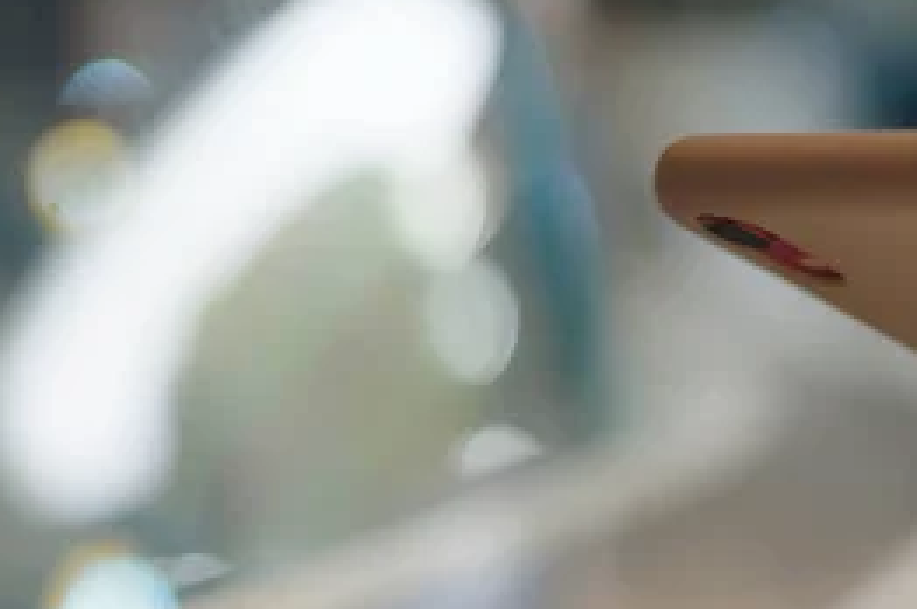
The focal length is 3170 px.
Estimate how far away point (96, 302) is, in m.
0.627
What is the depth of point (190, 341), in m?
0.670
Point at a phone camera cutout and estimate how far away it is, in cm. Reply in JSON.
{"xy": [771, 246], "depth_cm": 45.5}
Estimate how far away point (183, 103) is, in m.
0.674
